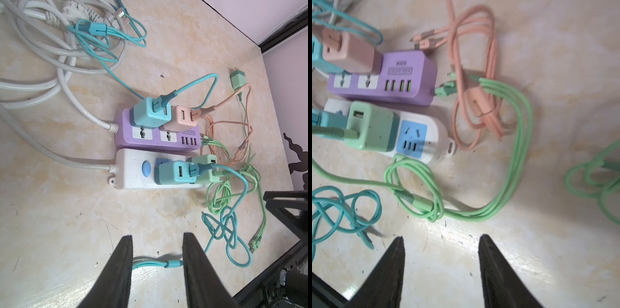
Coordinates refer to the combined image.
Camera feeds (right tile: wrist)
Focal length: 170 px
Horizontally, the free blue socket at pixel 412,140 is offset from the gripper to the left.
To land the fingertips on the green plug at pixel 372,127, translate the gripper six centimetres to the left, three centimetres up and nine centimetres forward.
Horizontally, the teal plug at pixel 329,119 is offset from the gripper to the left.
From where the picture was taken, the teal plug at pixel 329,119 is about seventeen centimetres away.
